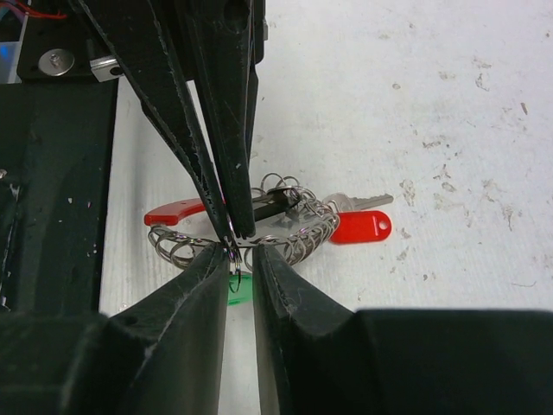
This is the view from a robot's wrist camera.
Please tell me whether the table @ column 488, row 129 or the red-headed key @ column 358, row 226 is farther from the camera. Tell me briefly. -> The table, I'd say.
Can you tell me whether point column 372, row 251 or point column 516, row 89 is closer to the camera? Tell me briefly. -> point column 372, row 251
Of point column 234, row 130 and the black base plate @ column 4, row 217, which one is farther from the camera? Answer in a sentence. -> My answer is the black base plate @ column 4, row 217.
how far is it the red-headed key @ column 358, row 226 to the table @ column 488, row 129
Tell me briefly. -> Best guess: 14.9 cm.
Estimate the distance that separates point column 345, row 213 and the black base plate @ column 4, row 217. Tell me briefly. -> Around 24.5 cm.
